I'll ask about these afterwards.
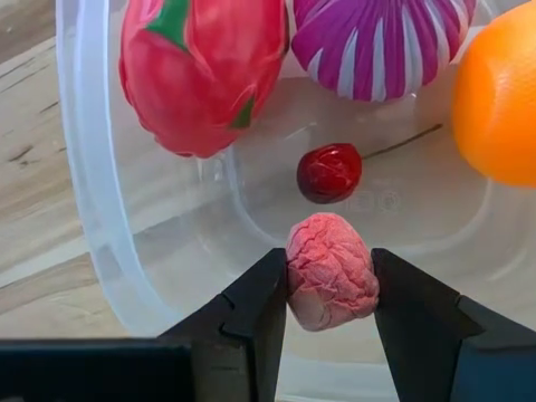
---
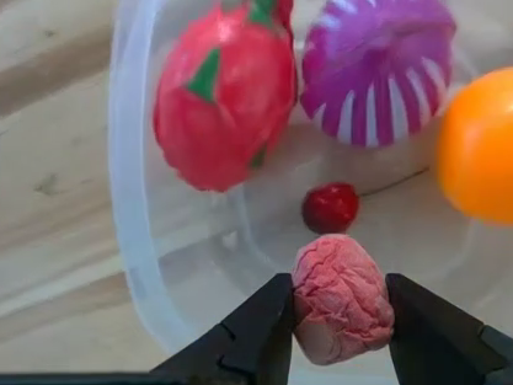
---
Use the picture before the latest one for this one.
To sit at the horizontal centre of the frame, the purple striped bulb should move left.
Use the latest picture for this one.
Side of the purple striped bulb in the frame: right.
